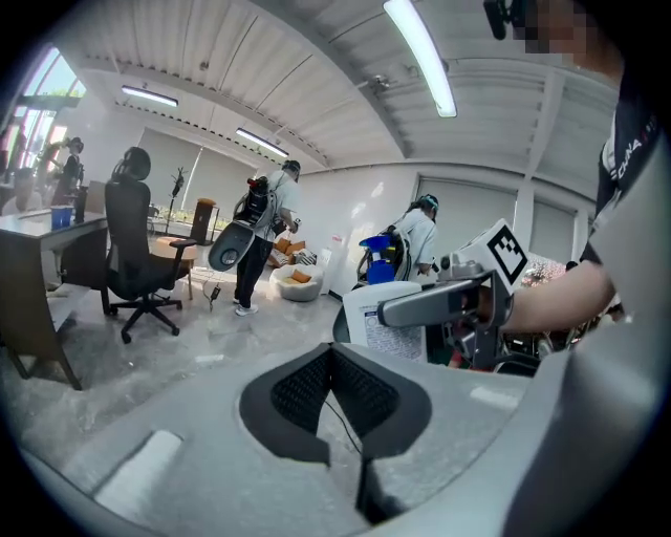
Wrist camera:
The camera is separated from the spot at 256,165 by 13 feet.
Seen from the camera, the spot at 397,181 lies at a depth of 8 feet.
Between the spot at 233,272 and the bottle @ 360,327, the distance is 10 feet.
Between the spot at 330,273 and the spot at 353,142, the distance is 8 feet.
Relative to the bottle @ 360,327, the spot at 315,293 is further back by 8 feet.
